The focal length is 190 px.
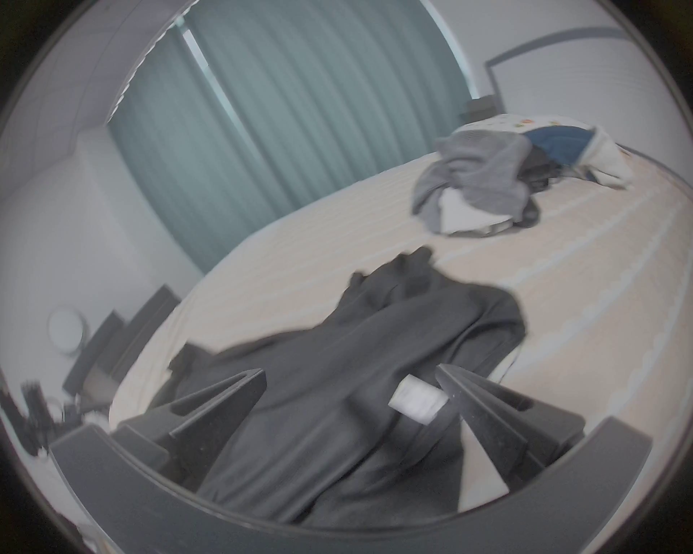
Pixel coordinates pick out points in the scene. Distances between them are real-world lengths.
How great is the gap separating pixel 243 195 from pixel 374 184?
50.20 inches

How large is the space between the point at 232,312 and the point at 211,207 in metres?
1.727

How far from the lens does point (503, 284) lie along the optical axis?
158mm

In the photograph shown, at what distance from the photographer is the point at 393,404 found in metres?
0.122

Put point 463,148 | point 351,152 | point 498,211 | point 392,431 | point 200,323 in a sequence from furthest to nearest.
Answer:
1. point 351,152
2. point 200,323
3. point 463,148
4. point 498,211
5. point 392,431

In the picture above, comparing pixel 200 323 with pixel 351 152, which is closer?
pixel 200 323

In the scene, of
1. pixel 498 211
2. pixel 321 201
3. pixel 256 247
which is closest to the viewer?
pixel 498 211

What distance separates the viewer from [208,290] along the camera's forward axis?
0.674 m

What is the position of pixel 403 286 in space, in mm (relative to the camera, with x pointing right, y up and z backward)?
(57, -9, -180)

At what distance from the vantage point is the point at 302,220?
81.9 centimetres

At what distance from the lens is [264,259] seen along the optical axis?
23.93 inches

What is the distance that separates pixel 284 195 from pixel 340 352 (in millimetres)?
1562

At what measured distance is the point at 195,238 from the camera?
1.739 m

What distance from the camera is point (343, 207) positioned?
0.671 meters

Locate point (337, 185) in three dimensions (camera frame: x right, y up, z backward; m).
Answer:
(-0.068, 0.720, -1.371)

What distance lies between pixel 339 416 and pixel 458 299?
5.28 inches

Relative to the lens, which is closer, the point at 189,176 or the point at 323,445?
the point at 323,445

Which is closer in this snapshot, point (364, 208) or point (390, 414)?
point (390, 414)

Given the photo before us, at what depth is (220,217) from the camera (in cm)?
158.4

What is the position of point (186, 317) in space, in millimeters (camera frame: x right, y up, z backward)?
(-576, -146, -541)

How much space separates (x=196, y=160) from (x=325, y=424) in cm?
210.1

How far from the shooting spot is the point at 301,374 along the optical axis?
0.179m

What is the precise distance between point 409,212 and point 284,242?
1.438 ft
